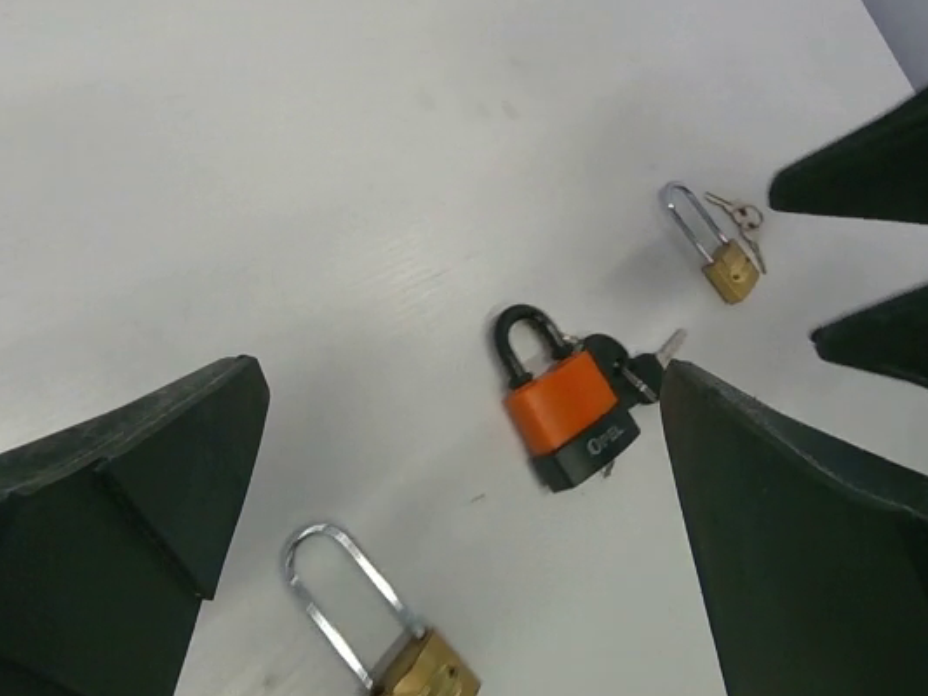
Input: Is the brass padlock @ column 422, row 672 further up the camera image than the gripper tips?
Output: no
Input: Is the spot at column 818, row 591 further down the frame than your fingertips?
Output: yes
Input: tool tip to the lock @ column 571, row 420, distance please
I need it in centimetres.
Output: approx. 12.6 cm
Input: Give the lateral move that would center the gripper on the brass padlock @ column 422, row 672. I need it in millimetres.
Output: left 14 mm
